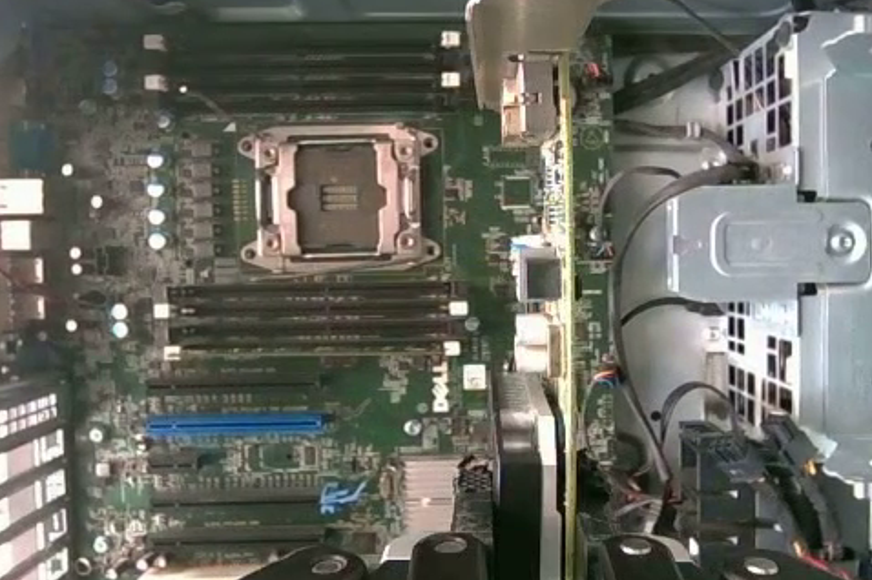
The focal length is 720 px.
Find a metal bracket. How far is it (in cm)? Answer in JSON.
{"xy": [745, 241], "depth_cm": 30.0}
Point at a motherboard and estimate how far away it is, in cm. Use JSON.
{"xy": [300, 250], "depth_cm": 36.7}
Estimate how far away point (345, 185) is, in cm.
37.0
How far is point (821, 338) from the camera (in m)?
0.30
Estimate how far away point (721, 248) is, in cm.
29.9
